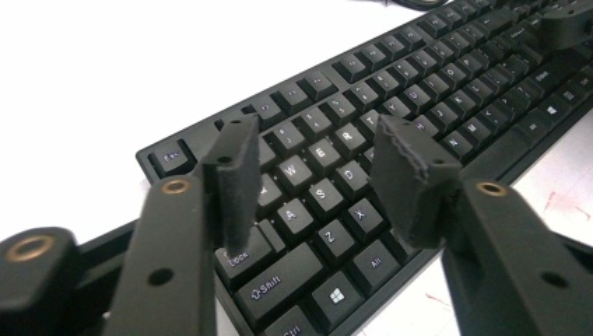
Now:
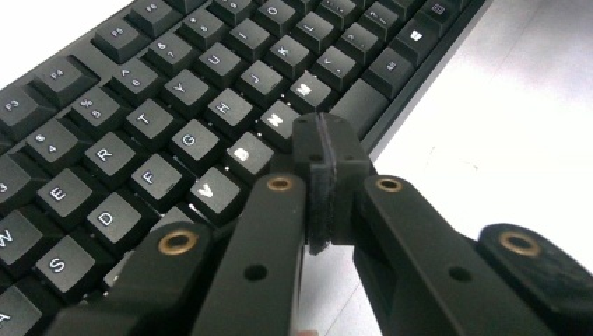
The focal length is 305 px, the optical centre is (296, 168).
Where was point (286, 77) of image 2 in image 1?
[459, 117]
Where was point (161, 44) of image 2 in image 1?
[380, 77]
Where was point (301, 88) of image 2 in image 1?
[470, 126]
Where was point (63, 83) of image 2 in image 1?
[320, 87]
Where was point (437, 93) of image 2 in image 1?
[556, 155]
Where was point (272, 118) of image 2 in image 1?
[451, 140]
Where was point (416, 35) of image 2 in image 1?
[551, 110]
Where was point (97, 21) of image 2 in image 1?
[318, 52]
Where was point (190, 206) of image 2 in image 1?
hidden
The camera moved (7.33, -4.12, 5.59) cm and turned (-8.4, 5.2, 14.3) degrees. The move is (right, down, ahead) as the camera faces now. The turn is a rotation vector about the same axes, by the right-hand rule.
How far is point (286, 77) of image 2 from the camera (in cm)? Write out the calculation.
Same point in image 1: (459, 117)
Lens distortion: small
With the camera's turn undone = (459, 117) rotated by (8.4, -5.2, -14.3) degrees = (409, 37)
Disparity in x = 409 - 286 = 123 px
Pixels from centre = 409 - 296 = 113 px
Depth = (focal length * move right - pixels from centre * move ahead) / disparity = (305 * 7.33 - 113 * 5.59) / 123 = (2235.65 - 631.67) / 123 = 1603.98 / 123 = 13.0 cm
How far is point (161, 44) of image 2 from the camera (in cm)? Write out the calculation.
Same point in image 1: (380, 77)
Lens distortion: small
With the camera's turn undone = (380, 77) rotated by (8.4, -5.2, -14.3) degrees = (324, 13)
Disparity in x = 324 - 161 = 163 px
Pixels from centre = 324 - 296 = 28 px
Depth = (focal length * move right - pixels from centre * move ahead) / disparity = (305 * 7.33 - 28 * 5.59) / 163 = (2235.65 - 156.52) / 163 = 2079.13 / 163 = 12.8 cm
